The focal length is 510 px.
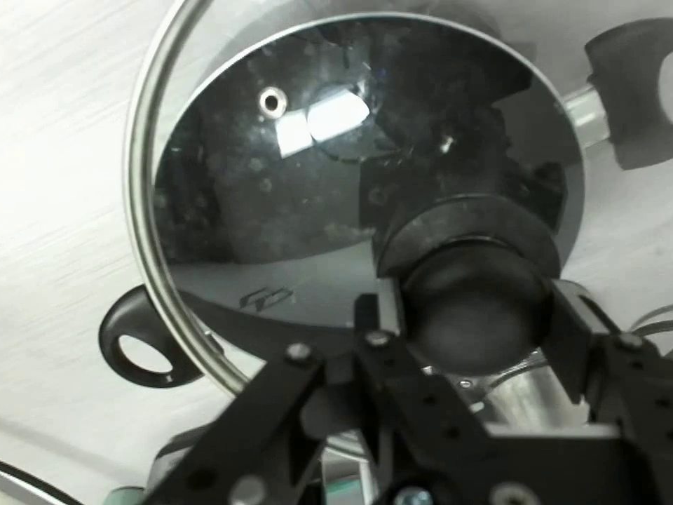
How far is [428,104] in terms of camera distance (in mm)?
182

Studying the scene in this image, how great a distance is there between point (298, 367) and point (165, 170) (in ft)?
0.400

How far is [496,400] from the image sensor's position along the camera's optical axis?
50.1 cm

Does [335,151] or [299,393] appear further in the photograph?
[335,151]

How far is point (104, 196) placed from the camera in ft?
1.320

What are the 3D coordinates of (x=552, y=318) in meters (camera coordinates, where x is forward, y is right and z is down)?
(0.153, 0.066, 0.020)

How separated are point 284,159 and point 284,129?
1.1cm

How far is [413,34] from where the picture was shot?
0.173 metres

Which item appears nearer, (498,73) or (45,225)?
(498,73)

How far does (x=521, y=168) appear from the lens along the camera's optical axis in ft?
0.622

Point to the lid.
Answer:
(338, 203)

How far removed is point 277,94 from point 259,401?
12.0 centimetres

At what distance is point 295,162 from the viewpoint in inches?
7.72

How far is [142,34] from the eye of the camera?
331 millimetres

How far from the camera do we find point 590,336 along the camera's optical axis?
0.418 ft

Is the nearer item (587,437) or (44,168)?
(587,437)

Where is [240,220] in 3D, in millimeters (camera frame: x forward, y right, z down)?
(209, -38, -13)
